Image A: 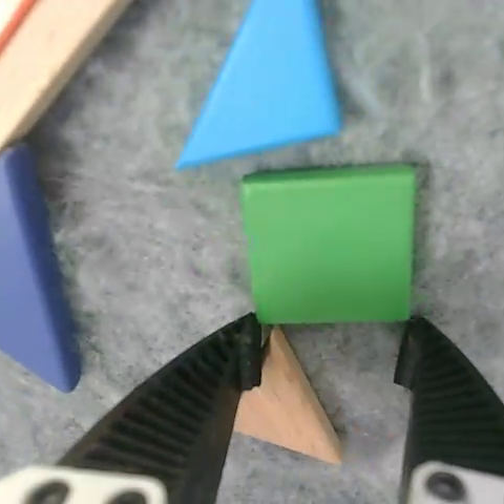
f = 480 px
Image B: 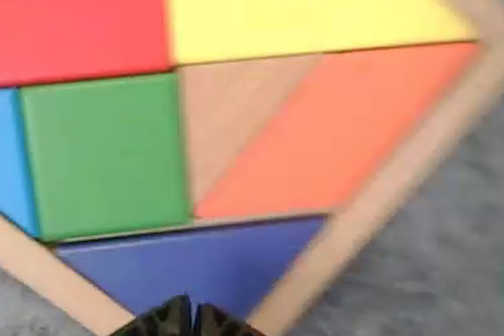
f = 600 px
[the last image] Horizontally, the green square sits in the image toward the left.
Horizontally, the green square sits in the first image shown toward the right.
